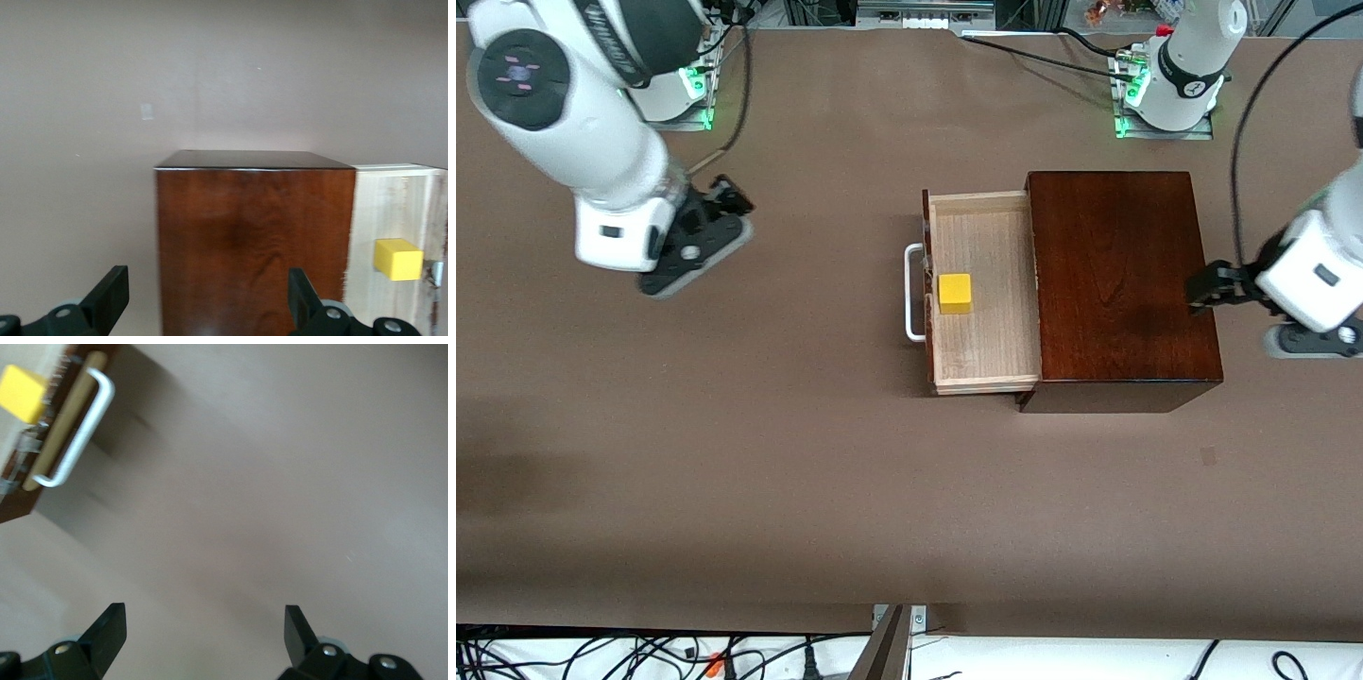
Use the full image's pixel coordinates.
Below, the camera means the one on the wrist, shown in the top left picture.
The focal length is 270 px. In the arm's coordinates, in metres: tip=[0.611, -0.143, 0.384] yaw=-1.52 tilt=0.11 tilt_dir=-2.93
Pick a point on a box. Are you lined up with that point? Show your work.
Box: pixel (252, 231)
Spot straight below the gripper: (215, 192)
Offset right in the picture ≈ 0.046 m
Offset up in the picture ≈ -0.054 m
Picture right, in the arm's axes = (cos(yaw), sin(yaw)) = (cos(-1.52), sin(-1.52)) = (0.051, -0.999)
Picture up, in the arm's axes = (-sin(yaw), cos(yaw)) = (0.999, 0.051)
Move = offset right * picture right + offset up * picture up = 0.046 * (0.051, -0.999) + (-0.054) * (0.999, 0.051) = (-0.052, -0.049) m
Goal = tip + move = (0.611, -0.143) + (-0.052, -0.049) = (0.559, -0.192) m
Length of the move = sqrt((-0.052)^2 + (-0.049)^2) = 0.071 m
Lined up (within 0.02 m)? 0.071 >= 0.02, so no
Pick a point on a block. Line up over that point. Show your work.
Block: pixel (398, 259)
Spot straight below the gripper: (215, 192)
Offset right in the picture ≈ 0.276 m
Offset up in the picture ≈ -0.127 m
Picture right, in the arm's axes = (cos(yaw), sin(yaw)) = (cos(-1.52), sin(-1.52)) = (0.051, -0.999)
Picture up, in the arm's axes = (-sin(yaw), cos(yaw)) = (0.999, 0.051)
Move = offset right * picture right + offset up * picture up = 0.276 * (0.051, -0.999) + (-0.127) * (0.999, 0.051) = (-0.113, -0.282) m
Goal = tip + move = (0.611, -0.143) + (-0.113, -0.282) = (0.498, -0.425) m
Length of the move = sqrt((-0.113)^2 + (-0.282)^2) = 0.304 m
Lined up to begin with (within 0.02 m)? 0.304 >= 0.02, so no
